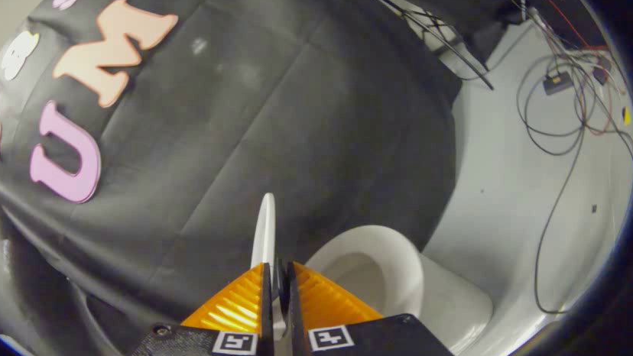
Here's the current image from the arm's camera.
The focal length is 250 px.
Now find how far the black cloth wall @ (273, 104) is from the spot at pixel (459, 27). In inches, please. approx 34.8 inches
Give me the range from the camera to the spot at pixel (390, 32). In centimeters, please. The camera is 57.7 centimeters from the spot at pixel (390, 32).
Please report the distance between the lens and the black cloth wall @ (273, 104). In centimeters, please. The camera is 52.3 centimeters from the black cloth wall @ (273, 104).
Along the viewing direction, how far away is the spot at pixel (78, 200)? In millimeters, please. I'd estimate 484 millimeters.
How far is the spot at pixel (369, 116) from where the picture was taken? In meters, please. 0.570 meters.
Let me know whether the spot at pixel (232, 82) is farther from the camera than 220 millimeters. Yes.
